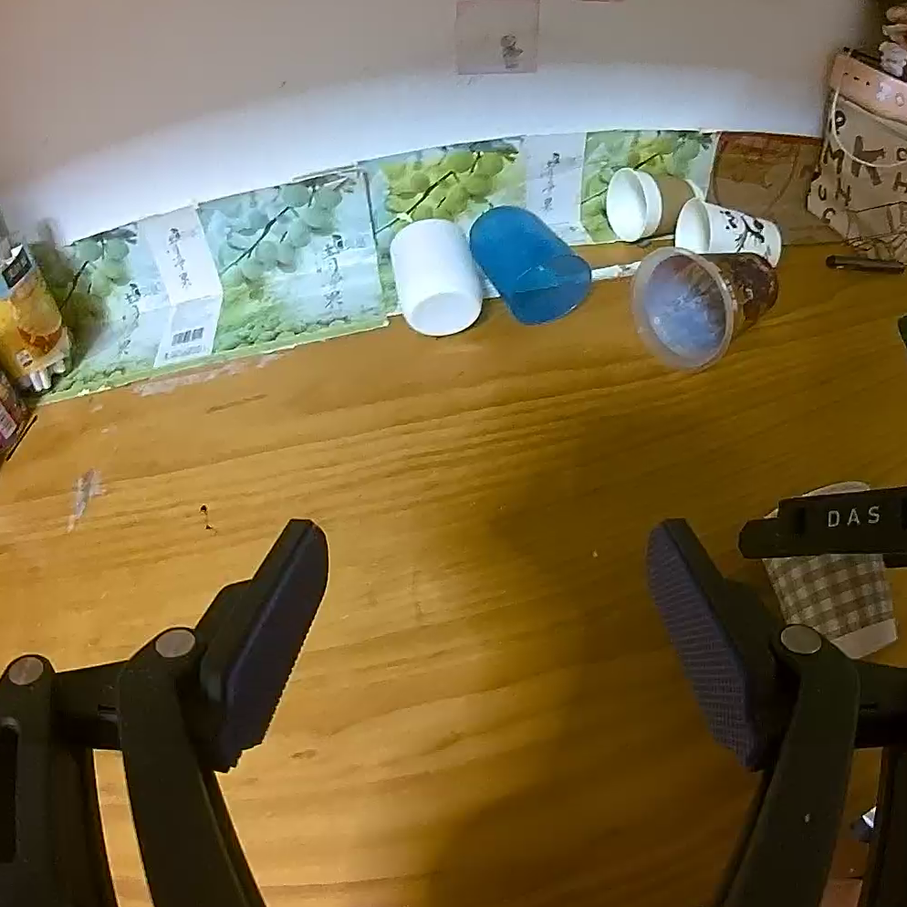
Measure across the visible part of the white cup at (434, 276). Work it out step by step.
True size ≈ 6.4 cm
Opposite edges: (396, 287), (476, 266)
Size in the image = sqrt((476 - 396)^2 + (287 - 266)^2) = 83 px
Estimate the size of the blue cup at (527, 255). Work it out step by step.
True size ≈ 10.8 cm
Opposite edges: (493, 207), (567, 313)
Size in the image = sqrt((567 - 493)^2 + (313 - 207)^2) = 129 px
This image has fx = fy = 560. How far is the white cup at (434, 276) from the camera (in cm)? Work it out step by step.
Depth = focal length * true size / size in the image = 560 * 6.4 / 83 = 43.2 cm
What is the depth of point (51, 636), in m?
0.249
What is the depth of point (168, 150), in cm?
39.6
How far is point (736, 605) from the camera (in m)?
0.080
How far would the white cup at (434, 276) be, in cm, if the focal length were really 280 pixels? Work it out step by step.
Depth = focal length * true size / size in the image = 280 * 6.4 / 83 = 21.6 cm
